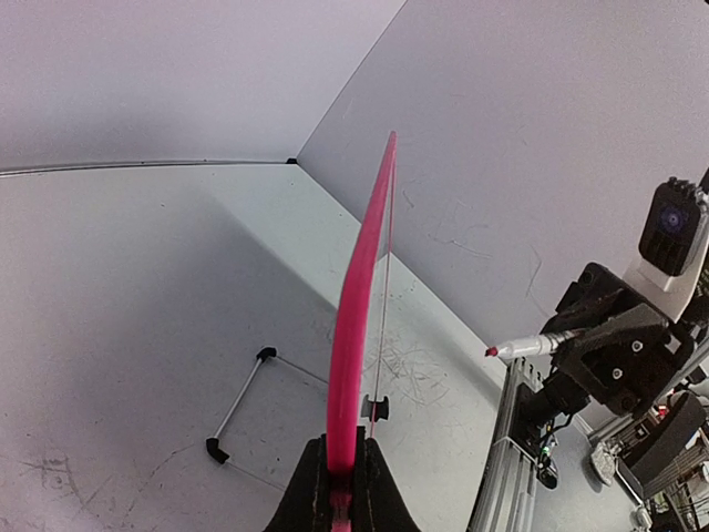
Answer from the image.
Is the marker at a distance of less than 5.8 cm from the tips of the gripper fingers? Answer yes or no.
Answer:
no
